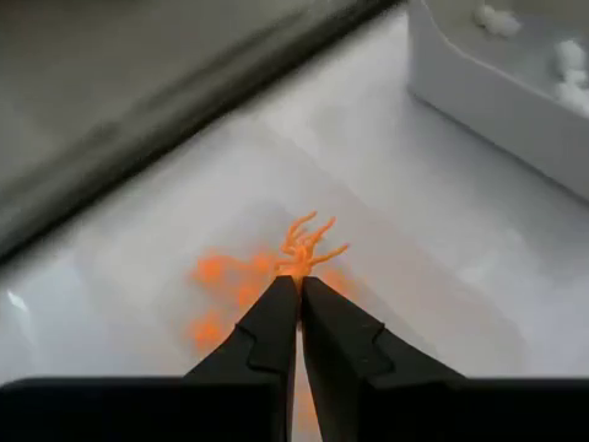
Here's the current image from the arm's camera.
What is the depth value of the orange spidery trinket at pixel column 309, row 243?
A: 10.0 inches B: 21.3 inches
A
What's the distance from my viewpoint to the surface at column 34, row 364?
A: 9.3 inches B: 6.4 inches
A
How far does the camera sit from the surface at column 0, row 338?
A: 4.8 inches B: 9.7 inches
B
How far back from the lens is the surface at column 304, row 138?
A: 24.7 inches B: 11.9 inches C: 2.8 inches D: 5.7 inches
B
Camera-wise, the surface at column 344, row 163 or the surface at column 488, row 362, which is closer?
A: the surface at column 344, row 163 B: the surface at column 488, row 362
B
